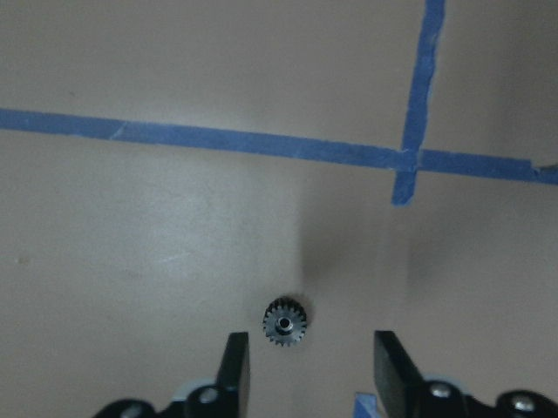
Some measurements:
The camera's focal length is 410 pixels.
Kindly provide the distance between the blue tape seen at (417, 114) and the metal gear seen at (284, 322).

roughly 118 mm

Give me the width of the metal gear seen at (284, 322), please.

roughly 22 mm

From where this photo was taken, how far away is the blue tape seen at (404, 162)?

roughly 190 mm

